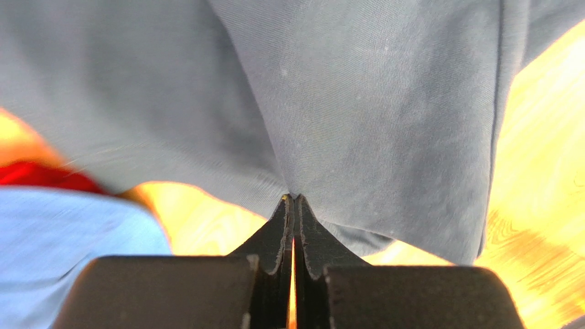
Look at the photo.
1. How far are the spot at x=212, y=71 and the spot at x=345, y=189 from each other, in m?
About 0.107 metres.
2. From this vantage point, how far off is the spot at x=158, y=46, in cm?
About 15.4 centimetres.
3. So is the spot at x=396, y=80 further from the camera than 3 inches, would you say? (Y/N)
Y.
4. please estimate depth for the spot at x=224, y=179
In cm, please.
About 19.4 centimetres.
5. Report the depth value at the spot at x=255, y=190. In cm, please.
About 19.8 centimetres.
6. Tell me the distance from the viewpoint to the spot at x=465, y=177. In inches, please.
About 7.1 inches.
